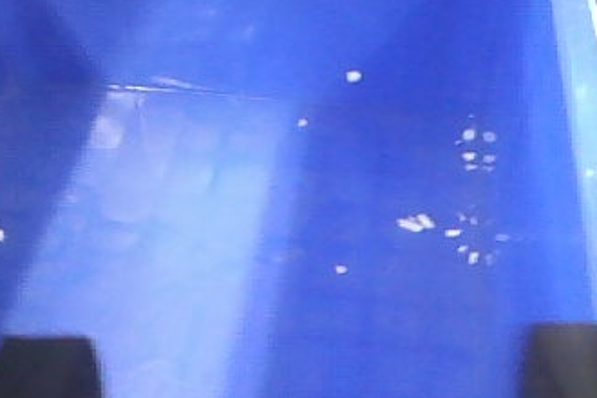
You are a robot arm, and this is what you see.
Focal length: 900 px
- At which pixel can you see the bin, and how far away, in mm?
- (255, 102), 565 mm
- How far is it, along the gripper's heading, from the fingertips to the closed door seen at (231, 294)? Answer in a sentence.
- This image doesn't seem to have a closed door in it.
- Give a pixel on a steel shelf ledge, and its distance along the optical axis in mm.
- I can't answer that: there isn't a steel shelf ledge in the photo.
